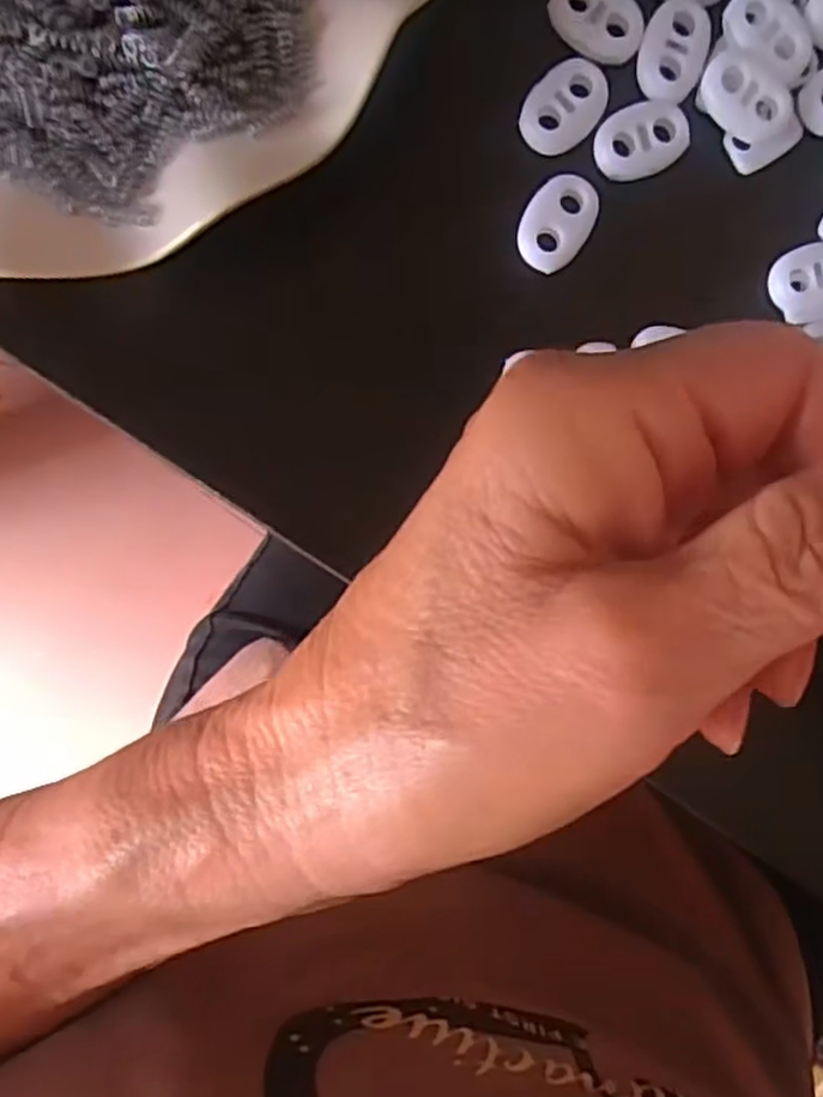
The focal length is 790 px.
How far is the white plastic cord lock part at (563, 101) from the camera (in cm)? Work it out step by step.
Endpoints: (601, 69), (526, 144)
Physical span ≈ 2.5 cm
Span in the image = √((601 - 526)² + (144 - 69)²) = 106 px
Depth = focal length · physical span / span in the image = 790 · 2.5 / 106 = 18.6 cm
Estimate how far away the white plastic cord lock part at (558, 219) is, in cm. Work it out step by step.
Endpoints: (586, 180), (528, 266)
Physical span ≈ 2.4 cm
Span in the image = √((586 - 528)² + (266 - 180)²) = 104 px
Depth = focal length · physical span / span in the image = 790 · 2.4 / 104 = 18.2 cm
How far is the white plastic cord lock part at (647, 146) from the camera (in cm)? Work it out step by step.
Endpoints: (593, 141), (689, 141)
Physical span ≈ 2.3 cm
Span in the image = 689 - 593 = 96 px
Depth = focal length · physical span / span in the image = 790 · 2.3 / 96 = 18.9 cm
